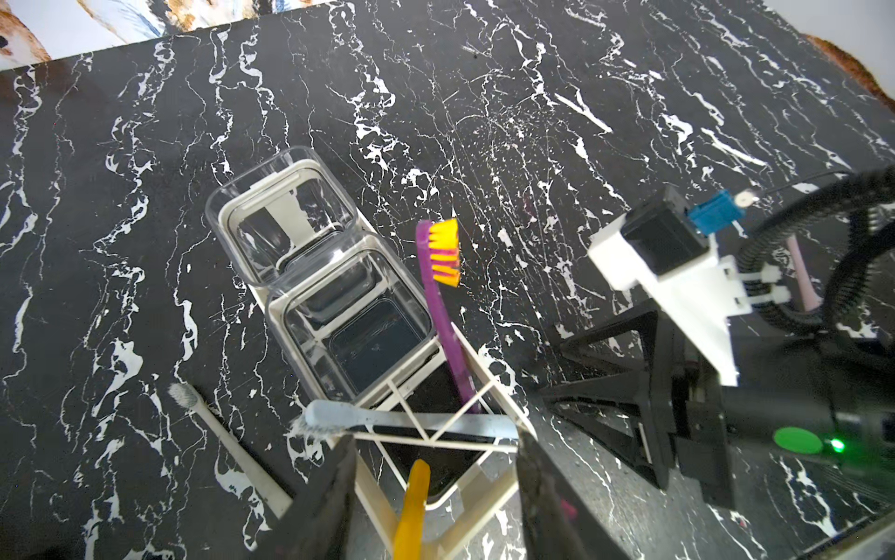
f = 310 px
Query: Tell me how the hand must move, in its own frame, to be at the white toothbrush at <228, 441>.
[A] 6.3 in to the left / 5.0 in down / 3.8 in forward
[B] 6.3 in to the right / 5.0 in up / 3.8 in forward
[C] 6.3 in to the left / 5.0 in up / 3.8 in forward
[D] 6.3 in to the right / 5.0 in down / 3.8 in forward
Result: [A] 6.3 in to the left / 5.0 in down / 3.8 in forward
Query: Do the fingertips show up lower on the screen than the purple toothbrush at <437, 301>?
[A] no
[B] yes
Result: [B] yes
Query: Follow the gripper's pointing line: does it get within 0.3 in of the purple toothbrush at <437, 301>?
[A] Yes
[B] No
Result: [B] No
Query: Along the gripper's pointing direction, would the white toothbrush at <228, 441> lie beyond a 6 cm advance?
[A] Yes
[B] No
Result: [A] Yes
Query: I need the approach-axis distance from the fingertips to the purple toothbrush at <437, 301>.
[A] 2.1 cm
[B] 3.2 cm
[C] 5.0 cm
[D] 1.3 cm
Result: [C] 5.0 cm
